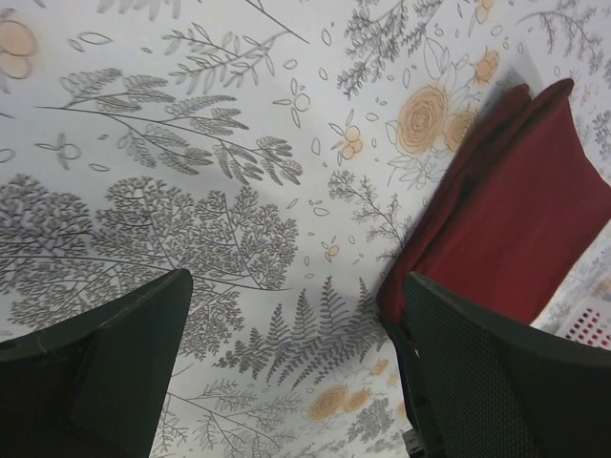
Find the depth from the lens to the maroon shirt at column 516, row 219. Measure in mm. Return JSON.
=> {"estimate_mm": 288}
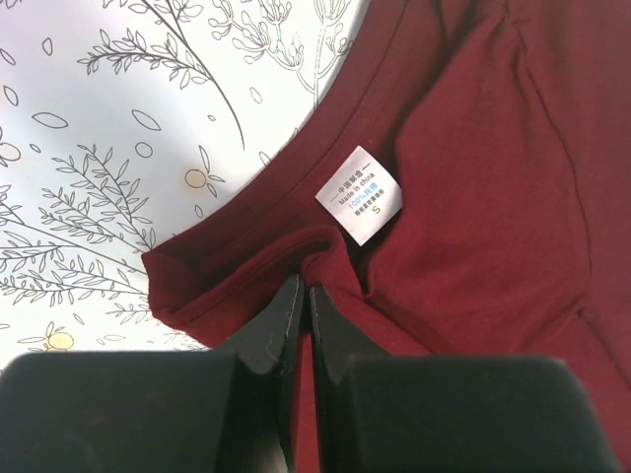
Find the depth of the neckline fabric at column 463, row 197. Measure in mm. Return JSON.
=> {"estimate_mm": 209}
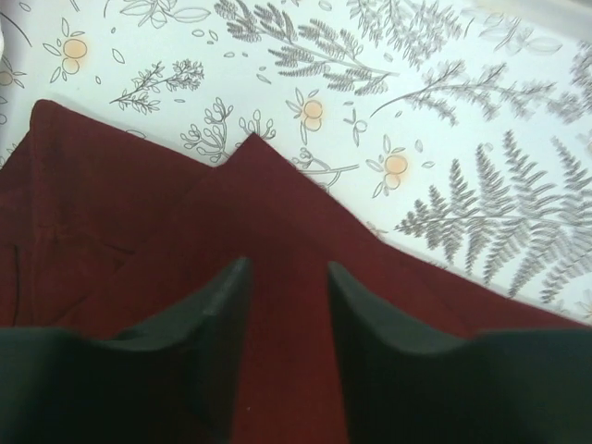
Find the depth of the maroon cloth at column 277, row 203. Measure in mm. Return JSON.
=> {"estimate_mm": 203}
